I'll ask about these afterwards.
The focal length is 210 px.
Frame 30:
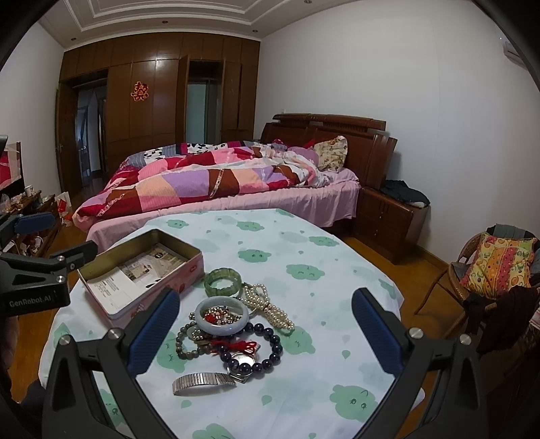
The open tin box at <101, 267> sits 29.4 centimetres from the camera.
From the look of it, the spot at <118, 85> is 195.7 centimetres from the camera.
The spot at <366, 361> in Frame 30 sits 19.8 centimetres from the camera.
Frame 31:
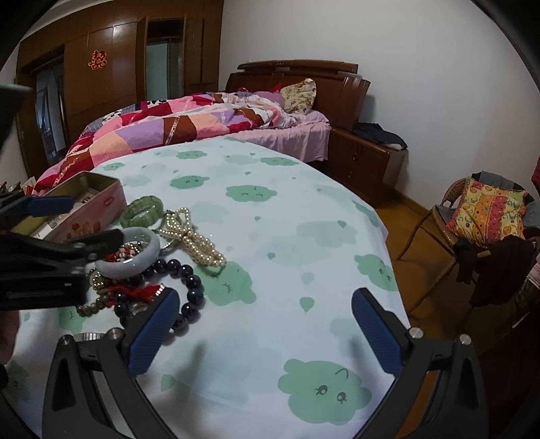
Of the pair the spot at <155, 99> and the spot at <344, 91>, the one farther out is the spot at <155, 99>.
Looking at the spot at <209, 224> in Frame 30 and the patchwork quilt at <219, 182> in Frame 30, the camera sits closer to the spot at <209, 224> in Frame 30.
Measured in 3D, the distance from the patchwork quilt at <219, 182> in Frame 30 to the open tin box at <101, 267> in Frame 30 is 87.9 centimetres.
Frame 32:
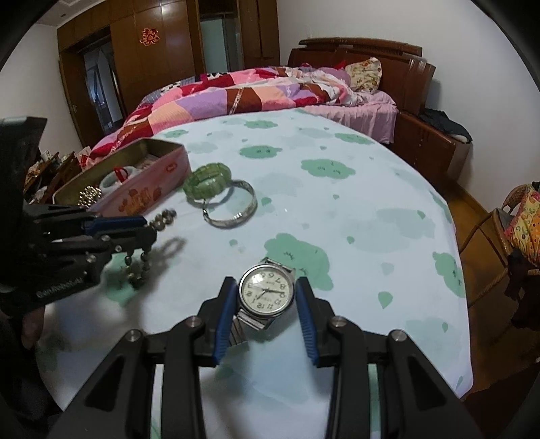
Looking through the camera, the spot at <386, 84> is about 112.7 centimetres away.
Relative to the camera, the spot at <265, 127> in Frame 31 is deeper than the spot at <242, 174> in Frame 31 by 88.5 centimetres.
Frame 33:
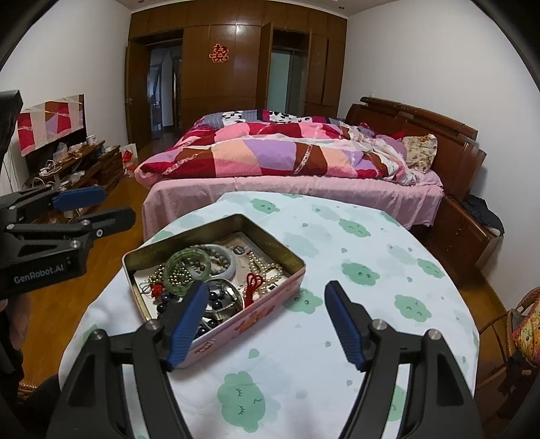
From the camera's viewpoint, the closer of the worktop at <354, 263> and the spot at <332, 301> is the spot at <332, 301>.
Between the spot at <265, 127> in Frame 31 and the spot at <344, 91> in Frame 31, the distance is 79.2 centimetres.
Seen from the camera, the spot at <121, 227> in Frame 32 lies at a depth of 14.6 centimetres.
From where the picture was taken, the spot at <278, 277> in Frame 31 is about 17.7 centimetres away.
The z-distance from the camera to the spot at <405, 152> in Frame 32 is 118.0 centimetres.
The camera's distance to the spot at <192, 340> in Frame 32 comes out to 6.8 centimetres.
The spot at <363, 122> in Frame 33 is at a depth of 205.2 centimetres.
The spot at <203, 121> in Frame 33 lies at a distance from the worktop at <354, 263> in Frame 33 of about 185.9 centimetres.
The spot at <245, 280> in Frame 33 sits 27.6 centimetres from the camera.
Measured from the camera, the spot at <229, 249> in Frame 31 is 20.5 centimetres away.
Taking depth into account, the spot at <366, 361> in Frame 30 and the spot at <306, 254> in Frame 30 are 25.5 centimetres apart.
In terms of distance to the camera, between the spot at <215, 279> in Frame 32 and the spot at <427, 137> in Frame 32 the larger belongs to the spot at <427, 137> in Frame 32.
